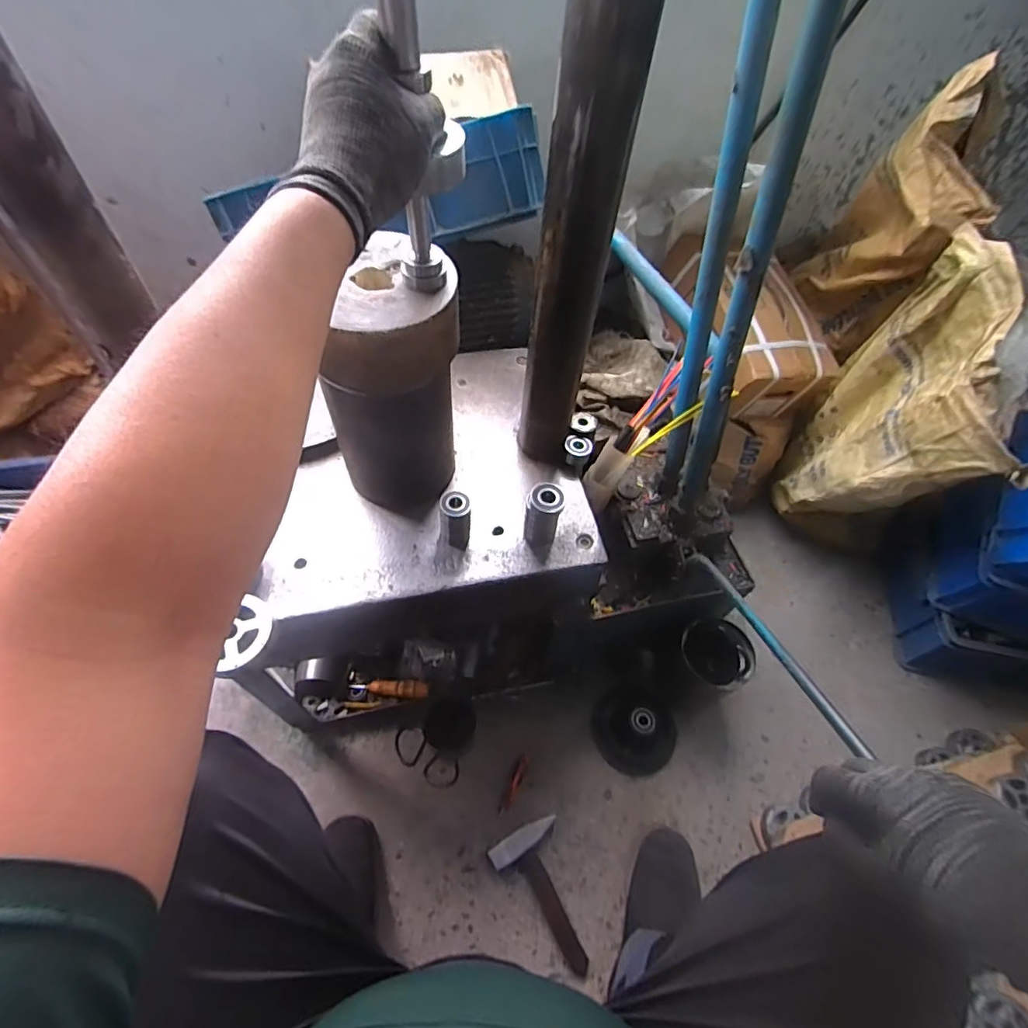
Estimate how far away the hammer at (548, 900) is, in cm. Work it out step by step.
Opposite edges: (543, 816), (581, 979)
True size parallel to the image plane ≈ 25.1 cm
Size in pixels = √((581 - 543)² + (979 - 816)²) = 167 px
Focal length ≈ 530 px
Distance = focal length × true size / size in pixels = 530 × 25.1 / 167 = 79.7 cm
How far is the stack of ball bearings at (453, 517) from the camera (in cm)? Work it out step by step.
Opposite edges: (455, 490), (455, 549)
True size parallel to the image plane ≈ 6.6 cm
Size in pixels = 549 - 490 = 59 px
Distance = focal length × true size / size in pixels = 530 × 6.6 / 59 = 59.3 cm
